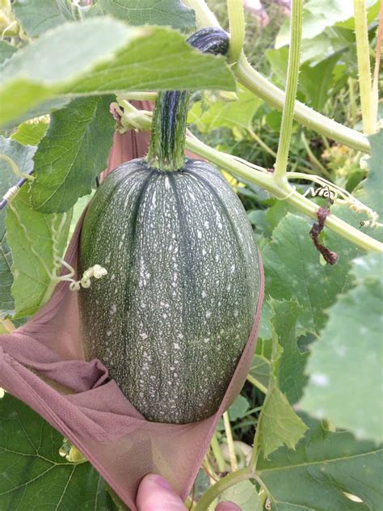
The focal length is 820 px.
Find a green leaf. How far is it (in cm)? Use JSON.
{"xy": [275, 401], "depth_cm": 60.6}
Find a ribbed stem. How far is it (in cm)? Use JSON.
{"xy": [178, 110], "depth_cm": 61.4}
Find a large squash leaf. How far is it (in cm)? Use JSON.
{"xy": [33, 252], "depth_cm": 62.2}
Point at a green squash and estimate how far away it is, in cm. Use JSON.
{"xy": [169, 275], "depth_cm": 61.3}
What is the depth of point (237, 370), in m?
0.638
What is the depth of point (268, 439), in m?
0.635
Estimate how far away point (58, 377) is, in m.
0.623
